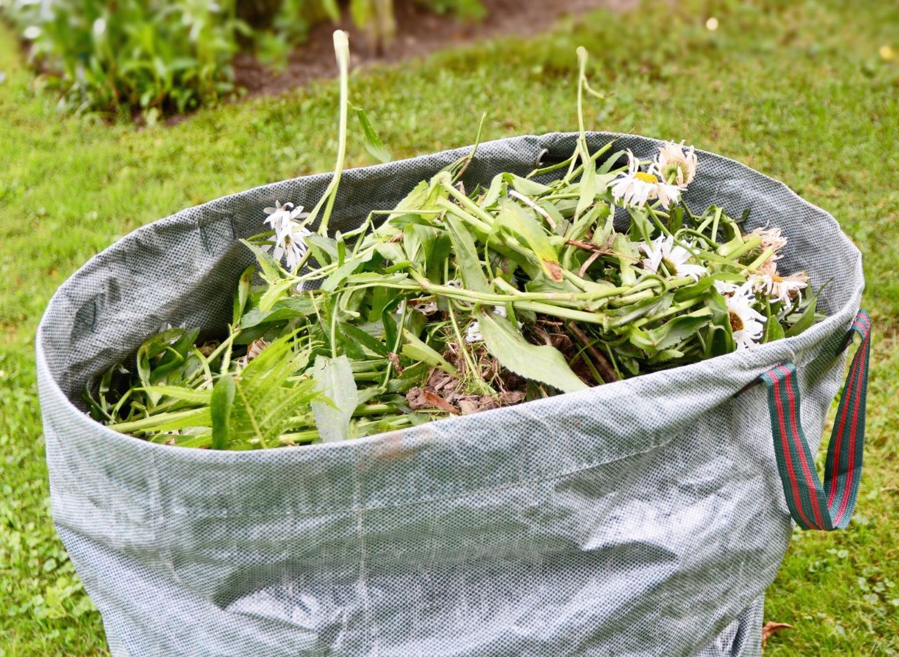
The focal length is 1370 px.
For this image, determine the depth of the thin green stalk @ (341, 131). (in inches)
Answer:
I'd say 50.6 inches.
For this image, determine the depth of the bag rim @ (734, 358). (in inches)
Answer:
I'd say 41.2 inches.
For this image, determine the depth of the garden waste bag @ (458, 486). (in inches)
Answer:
I'd say 39.1 inches.
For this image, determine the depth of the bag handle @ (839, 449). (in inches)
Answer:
I'd say 45.9 inches.
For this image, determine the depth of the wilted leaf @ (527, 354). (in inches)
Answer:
I'd say 43.4 inches.
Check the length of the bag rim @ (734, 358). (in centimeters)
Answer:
About 63.6 centimeters, I think.
